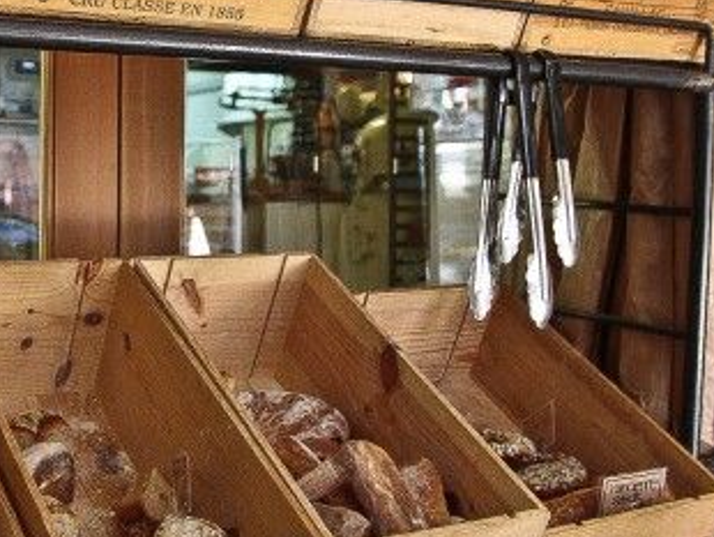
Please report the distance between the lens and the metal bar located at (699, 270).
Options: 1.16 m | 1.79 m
1.79 m

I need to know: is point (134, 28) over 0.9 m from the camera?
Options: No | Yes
Yes

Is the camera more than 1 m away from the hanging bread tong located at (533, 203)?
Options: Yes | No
Yes

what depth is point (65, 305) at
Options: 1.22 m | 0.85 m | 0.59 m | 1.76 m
1.76 m

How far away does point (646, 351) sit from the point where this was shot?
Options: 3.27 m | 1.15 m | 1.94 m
1.94 m

